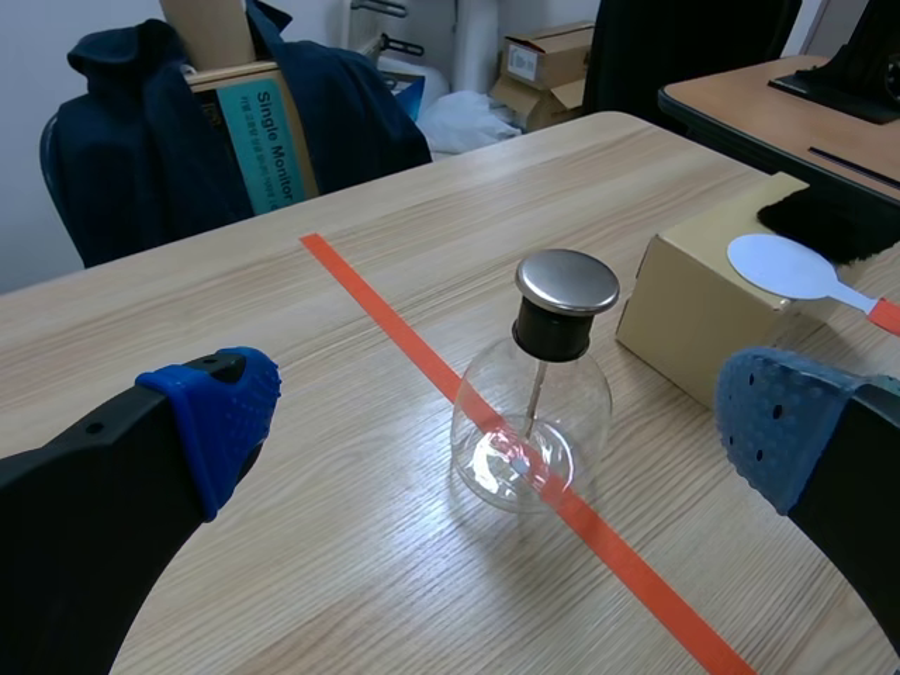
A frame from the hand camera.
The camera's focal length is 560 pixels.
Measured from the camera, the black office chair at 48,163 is 543 mm away.
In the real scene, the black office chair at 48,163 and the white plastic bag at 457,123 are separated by 2007 mm, point to point.
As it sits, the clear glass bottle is 153 mm tall.
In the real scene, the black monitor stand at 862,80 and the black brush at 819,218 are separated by 681 mm, point to point.
